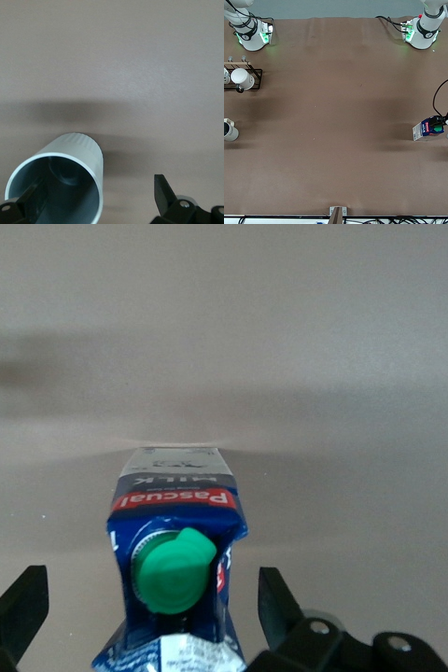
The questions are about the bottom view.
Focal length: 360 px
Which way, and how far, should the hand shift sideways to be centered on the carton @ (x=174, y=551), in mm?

10 millimeters right

